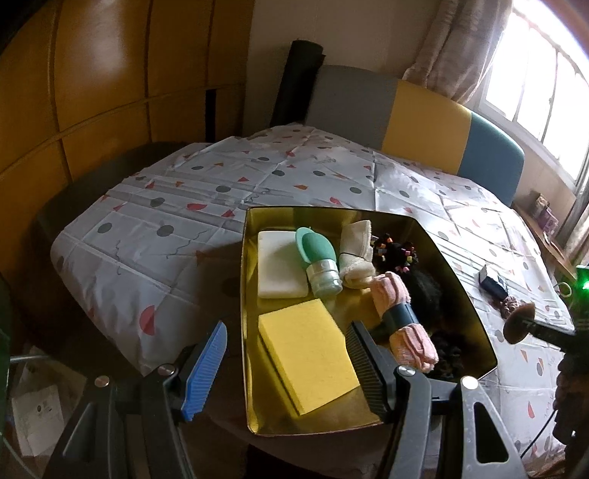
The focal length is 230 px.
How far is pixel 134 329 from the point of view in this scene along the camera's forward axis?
204mm

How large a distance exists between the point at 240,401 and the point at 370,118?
3.561 ft

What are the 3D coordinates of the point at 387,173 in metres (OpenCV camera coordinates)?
(0.269, -0.194, 0.622)

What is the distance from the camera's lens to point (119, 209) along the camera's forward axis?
361 mm

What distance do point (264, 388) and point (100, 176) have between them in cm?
69.9

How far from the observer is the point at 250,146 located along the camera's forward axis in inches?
25.78

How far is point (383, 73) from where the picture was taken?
2.723 feet

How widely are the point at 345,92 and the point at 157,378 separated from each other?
1.149 metres

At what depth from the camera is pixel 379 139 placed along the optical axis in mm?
935

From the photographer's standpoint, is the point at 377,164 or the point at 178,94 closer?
the point at 377,164

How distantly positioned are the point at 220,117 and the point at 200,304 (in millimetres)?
1230

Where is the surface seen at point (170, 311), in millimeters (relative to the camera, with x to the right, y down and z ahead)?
(-141, 79, 229)

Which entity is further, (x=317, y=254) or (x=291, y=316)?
(x=317, y=254)

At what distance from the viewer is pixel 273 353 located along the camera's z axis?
0.605 ft

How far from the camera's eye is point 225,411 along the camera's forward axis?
0.546 ft

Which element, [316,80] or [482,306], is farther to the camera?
[316,80]

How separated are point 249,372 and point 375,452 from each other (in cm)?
15.2

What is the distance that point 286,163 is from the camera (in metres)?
0.576

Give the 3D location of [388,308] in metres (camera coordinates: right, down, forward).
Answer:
(0.103, 0.073, 0.233)

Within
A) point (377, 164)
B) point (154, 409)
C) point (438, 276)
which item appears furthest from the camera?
point (377, 164)

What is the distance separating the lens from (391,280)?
24.9 centimetres

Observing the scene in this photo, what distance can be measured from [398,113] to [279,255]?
949 mm

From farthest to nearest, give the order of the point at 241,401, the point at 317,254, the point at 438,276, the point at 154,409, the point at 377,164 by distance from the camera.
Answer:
1. the point at 377,164
2. the point at 438,276
3. the point at 317,254
4. the point at 241,401
5. the point at 154,409
